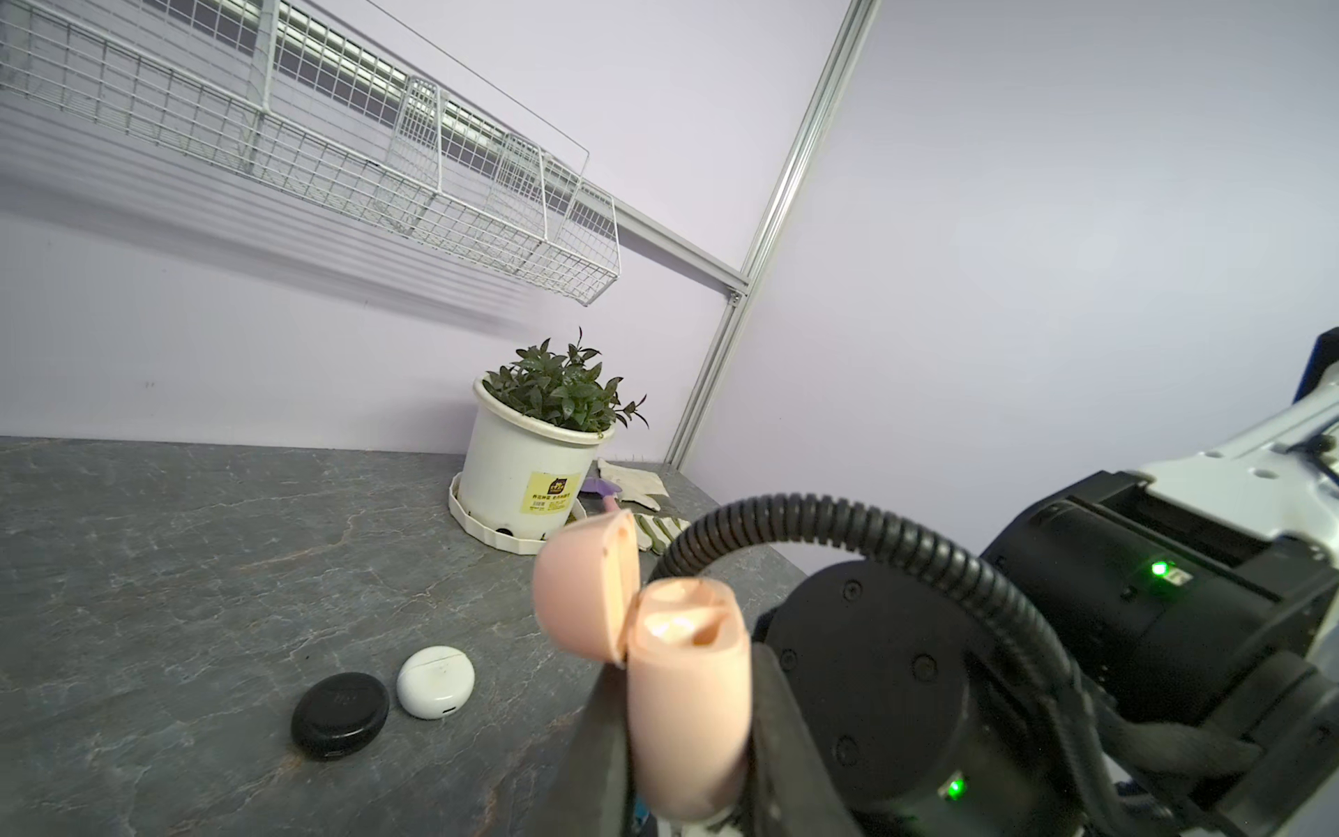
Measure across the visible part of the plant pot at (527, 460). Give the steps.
Real size ≈ 12.6 cm
Edges: (469, 447), (579, 488)
Apparent size = √((579 - 469)² + (488 - 447)²) = 117 px
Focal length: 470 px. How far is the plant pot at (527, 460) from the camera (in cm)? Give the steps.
Distance from the camera = focal length · real size / apparent size = 470 · 12.6 / 117 = 50.6 cm
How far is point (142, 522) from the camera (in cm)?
36.3
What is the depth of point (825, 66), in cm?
91.4
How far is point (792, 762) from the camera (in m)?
0.066
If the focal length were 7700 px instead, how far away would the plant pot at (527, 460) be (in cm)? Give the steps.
Distance from the camera = focal length · real size / apparent size = 7700 · 12.6 / 117 = 829.2 cm
